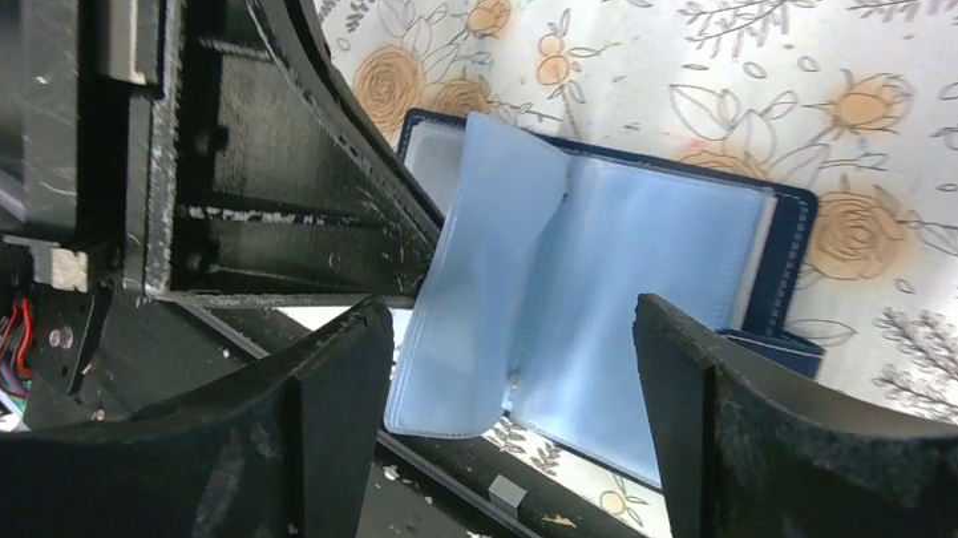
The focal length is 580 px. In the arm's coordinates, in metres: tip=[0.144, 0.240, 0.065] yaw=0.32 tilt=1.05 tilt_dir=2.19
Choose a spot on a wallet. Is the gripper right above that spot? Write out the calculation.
Wallet: at (586, 225)
Spot straight below the gripper: (579, 304)
Gap right in the picture ≈ 0.003 m
Gap up in the picture ≈ 0.026 m
Picture right, in the arm's axes = (cos(yaw), sin(yaw)) = (cos(0.32), sin(0.32)) = (0.949, 0.315)
Picture up, in the arm's axes = (-sin(yaw), cos(yaw)) = (-0.315, 0.949)
Move = gap right · picture right + gap up · picture up = 0.003 · (0.949, 0.315) + 0.026 · (-0.315, 0.949) = (-0.005, 0.026) m
New position = tip + move = (0.144, 0.240) + (-0.005, 0.026) = (0.139, 0.266) m
Distance to move = √((-0.005)² + 0.026²) = 0.026 m
Lined up (within 0.02 m)? 0.026 ≥ 0.02, so no
